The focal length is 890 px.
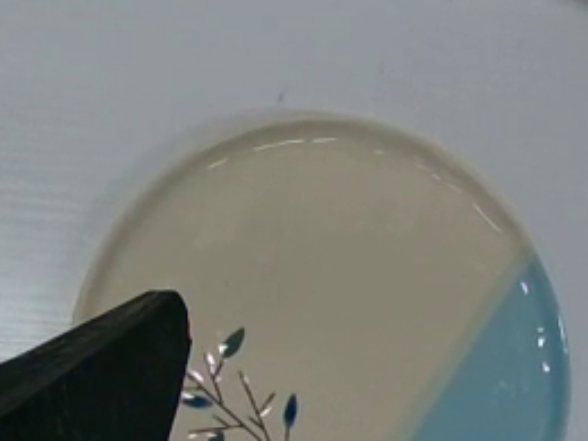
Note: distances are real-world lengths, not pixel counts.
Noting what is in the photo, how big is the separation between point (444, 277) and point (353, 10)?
0.429ft

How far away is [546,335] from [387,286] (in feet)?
0.26

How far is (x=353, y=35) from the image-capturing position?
411mm

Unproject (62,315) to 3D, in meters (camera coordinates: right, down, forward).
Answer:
(-0.084, 0.035, 0.349)

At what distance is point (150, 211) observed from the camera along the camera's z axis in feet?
1.20

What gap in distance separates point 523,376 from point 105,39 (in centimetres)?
22.7

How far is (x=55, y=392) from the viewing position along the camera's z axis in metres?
0.11

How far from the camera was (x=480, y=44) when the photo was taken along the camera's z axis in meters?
0.43

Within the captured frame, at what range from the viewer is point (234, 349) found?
35.7cm

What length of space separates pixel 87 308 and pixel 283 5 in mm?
158

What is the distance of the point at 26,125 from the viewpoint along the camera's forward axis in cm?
36.4

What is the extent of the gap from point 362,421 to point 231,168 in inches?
4.60

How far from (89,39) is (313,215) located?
115 mm

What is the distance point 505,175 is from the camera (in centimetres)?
41.3

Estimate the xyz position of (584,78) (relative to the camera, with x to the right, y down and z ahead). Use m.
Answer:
(0.149, -0.074, 0.440)

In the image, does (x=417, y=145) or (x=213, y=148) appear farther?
(x=417, y=145)

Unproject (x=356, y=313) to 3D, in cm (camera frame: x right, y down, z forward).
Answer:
(2.7, 3.9, 37.3)

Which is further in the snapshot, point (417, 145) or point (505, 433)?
point (417, 145)

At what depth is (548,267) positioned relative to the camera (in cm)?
40.7

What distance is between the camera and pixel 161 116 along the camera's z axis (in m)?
0.38
